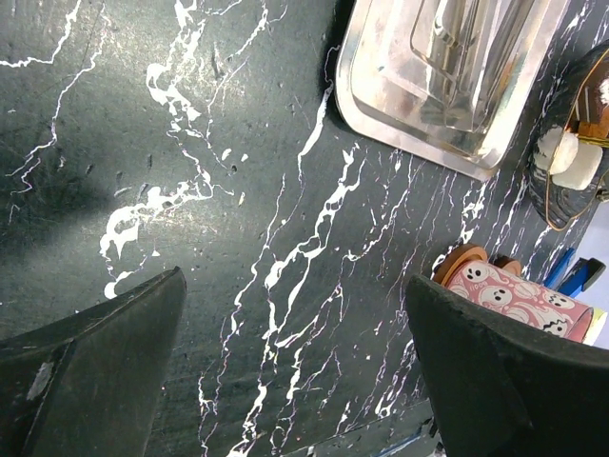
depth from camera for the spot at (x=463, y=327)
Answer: 98 mm
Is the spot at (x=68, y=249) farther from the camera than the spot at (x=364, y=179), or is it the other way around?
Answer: the spot at (x=364, y=179)
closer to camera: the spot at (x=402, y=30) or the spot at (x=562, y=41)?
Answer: the spot at (x=402, y=30)
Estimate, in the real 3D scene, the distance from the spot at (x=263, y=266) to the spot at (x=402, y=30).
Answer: 181 mm
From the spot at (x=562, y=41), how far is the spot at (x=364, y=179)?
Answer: 306 mm
